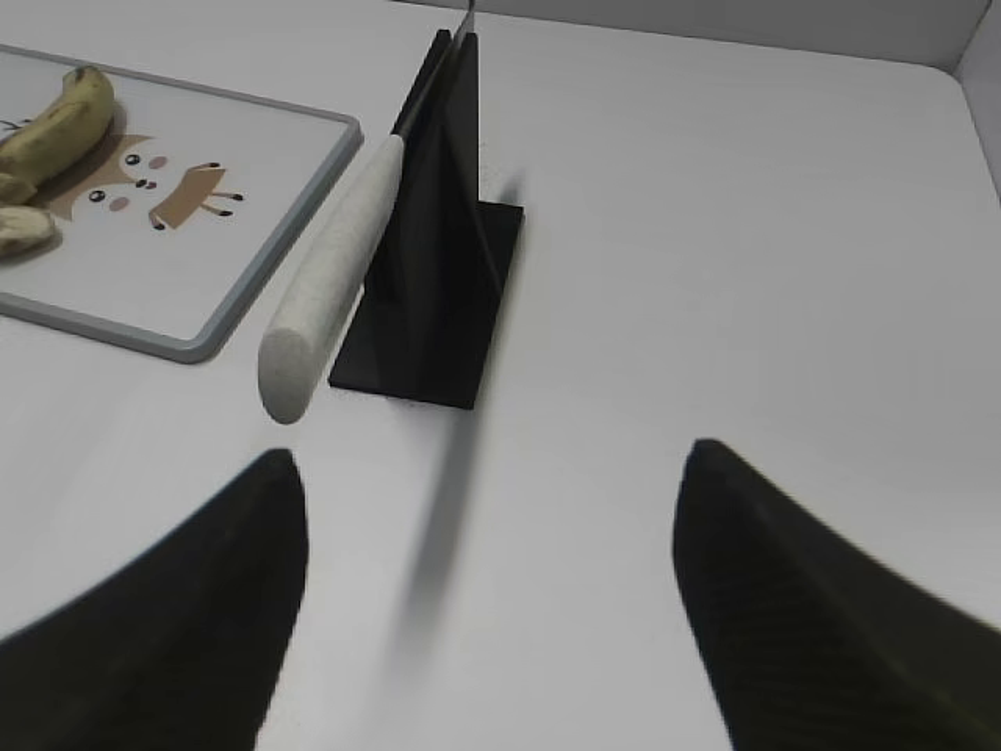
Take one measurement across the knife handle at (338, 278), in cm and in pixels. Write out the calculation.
True span ≈ 2.1 cm
Edges: (303, 261), (359, 289)
Apparent span = √((359 - 303)² + (289 - 261)²) = 63 px
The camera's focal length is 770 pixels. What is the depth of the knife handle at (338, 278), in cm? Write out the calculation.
Distance = focal length × true span / apparent span = 770 × 2.1 / 63 = 25.7 cm
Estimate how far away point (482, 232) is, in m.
0.419
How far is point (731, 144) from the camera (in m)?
0.539
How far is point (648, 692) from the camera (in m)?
0.314
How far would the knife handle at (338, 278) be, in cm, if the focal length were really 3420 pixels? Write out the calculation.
Distance = focal length × true span / apparent span = 3420 × 2.1 / 63 = 114.0 cm
